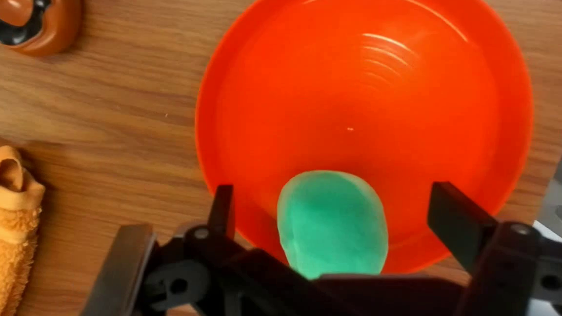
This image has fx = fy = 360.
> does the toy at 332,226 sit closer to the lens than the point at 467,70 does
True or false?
True
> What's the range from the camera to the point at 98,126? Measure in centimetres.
Somewhere near 23.9 centimetres.
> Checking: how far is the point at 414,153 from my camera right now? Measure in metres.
Depth: 0.226 metres.
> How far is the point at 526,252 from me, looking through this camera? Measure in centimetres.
About 10.3 centimetres from the camera.
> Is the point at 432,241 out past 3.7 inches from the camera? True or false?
True
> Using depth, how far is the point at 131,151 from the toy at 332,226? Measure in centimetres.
It's about 14.6 centimetres.
